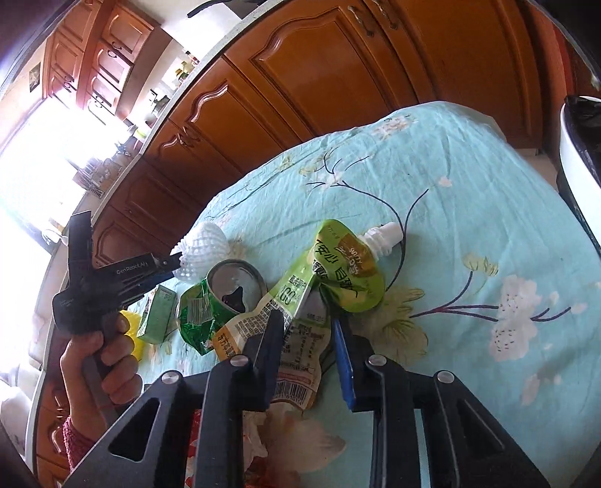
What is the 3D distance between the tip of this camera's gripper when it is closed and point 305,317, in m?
0.017

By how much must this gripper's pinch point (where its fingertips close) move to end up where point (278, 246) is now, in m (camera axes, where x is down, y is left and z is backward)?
(-0.047, 0.026, -0.085)

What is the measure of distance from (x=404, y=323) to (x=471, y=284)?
0.043 meters

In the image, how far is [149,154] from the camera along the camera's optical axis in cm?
102.2

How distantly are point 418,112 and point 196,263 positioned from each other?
0.300m

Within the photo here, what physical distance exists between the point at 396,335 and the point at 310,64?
733 millimetres

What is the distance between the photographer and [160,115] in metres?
0.757

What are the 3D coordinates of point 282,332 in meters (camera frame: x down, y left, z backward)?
(0.035, 0.011, -0.104)

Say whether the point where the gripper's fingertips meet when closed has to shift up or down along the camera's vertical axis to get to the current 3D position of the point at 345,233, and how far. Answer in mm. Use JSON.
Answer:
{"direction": "up", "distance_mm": 49}

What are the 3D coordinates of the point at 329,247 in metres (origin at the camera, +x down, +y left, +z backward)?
(-0.005, -0.012, -0.119)

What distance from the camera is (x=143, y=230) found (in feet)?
3.601

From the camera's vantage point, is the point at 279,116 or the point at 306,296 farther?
the point at 279,116

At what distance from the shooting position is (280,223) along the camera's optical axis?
0.232 metres

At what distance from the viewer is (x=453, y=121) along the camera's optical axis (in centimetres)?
15.5

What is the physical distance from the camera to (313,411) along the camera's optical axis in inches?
4.50

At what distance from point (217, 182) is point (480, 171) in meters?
1.230

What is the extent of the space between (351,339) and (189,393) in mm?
68

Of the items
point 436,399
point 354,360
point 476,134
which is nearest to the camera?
point 436,399

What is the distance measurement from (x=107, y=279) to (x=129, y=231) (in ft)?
3.997

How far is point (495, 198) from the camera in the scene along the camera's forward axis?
0.108 meters

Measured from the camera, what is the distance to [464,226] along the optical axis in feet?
0.382

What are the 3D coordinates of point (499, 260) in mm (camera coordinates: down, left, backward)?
(2, -106, -93)

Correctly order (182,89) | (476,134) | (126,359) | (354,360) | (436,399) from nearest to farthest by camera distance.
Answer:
1. (436,399)
2. (354,360)
3. (476,134)
4. (126,359)
5. (182,89)

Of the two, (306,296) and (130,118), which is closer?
(306,296)

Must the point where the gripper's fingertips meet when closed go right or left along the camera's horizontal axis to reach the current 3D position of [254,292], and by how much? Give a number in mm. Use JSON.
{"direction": "left", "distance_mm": 41}

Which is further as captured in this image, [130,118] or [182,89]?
[130,118]

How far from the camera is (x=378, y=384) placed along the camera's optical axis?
6.9 centimetres
